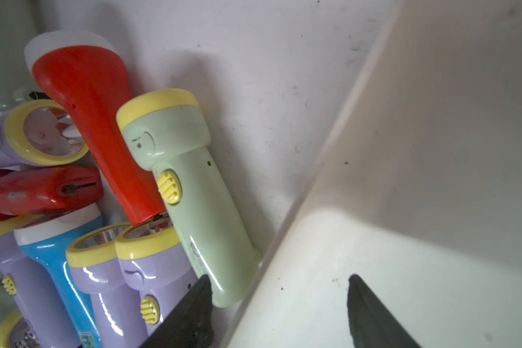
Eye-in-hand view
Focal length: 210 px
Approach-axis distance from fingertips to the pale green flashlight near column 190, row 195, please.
Looks like 3.4 centimetres.
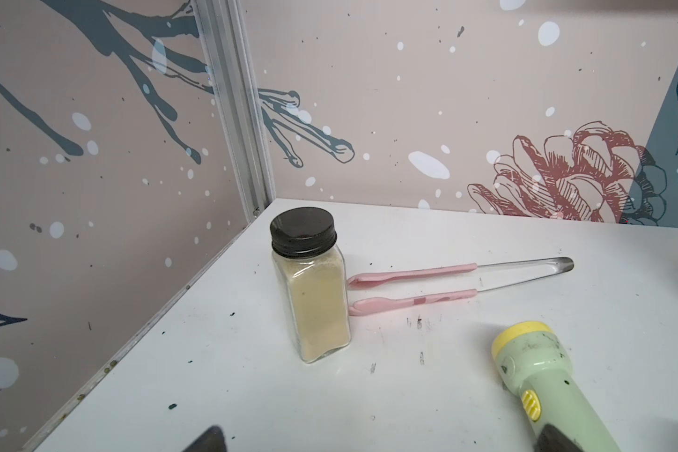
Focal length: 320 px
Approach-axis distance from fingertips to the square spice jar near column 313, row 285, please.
Looks like 11.8 centimetres.
